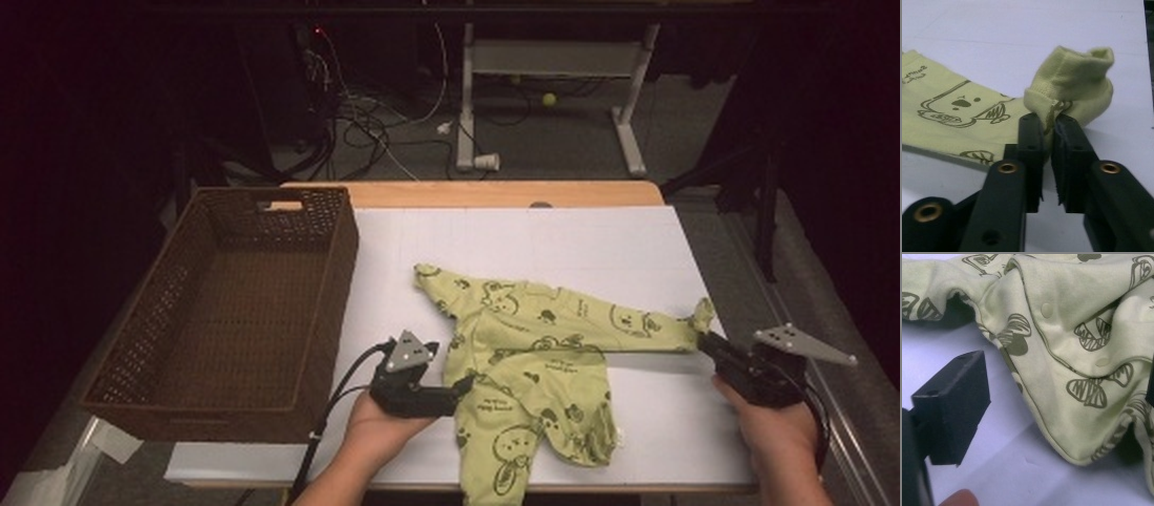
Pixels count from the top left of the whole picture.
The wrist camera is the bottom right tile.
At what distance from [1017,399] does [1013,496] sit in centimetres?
5.3

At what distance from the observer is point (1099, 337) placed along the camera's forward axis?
0.165 m

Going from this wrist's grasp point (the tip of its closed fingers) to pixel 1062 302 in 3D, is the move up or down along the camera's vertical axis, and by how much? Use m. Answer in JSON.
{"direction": "up", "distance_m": 0.050}

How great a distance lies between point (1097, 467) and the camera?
11.4 centimetres

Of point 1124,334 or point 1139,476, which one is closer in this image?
point 1139,476

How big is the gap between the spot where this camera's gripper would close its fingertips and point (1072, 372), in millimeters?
44

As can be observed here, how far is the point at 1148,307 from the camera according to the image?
179mm

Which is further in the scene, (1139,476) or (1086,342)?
(1086,342)

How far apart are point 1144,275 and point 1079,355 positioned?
0.322 feet

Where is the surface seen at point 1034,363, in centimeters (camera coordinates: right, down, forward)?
(0.4, -0.9, 12.7)

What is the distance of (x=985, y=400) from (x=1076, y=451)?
5.5 centimetres

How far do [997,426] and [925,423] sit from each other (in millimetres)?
55

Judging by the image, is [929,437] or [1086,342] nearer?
[929,437]

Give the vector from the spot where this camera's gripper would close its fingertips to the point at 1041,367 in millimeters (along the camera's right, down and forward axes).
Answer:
(-11, -2, 23)

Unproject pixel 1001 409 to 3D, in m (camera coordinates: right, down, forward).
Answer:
(-0.015, 0.017, 0.132)

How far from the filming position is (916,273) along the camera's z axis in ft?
0.528

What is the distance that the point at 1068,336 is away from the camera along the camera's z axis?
0.166m

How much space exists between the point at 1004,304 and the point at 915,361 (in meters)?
0.065

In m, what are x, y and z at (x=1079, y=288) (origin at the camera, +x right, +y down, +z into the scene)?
(0.037, -0.066, 0.159)

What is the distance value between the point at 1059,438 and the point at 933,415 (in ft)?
0.228

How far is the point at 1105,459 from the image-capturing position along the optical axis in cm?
11.7

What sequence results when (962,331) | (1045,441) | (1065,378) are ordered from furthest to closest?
(962,331) > (1065,378) > (1045,441)

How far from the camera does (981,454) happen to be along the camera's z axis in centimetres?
11.8

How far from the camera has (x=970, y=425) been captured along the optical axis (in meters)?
0.090

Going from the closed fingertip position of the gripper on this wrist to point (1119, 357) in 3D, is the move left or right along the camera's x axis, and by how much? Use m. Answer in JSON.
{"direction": "right", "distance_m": 0.041}

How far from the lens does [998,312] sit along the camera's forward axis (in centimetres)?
14.7

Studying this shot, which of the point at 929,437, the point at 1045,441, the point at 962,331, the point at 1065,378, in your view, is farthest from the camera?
the point at 962,331
